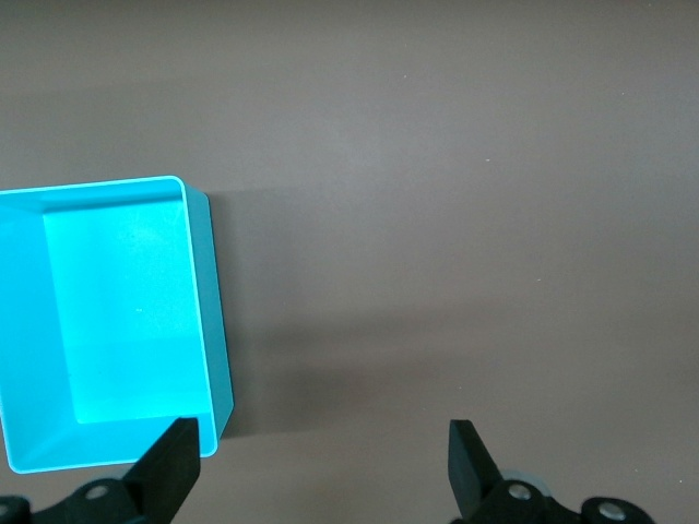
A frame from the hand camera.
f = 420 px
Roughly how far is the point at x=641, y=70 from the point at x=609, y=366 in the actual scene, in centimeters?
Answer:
Around 32.8 centimeters.
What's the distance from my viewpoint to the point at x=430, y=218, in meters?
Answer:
Around 0.453 meters.
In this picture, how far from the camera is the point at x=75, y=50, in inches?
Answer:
Around 17.0 inches.
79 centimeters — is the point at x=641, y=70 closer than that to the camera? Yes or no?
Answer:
Yes.
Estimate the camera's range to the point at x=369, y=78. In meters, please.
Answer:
Around 0.435 meters.
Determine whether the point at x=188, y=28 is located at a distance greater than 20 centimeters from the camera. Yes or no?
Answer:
Yes.
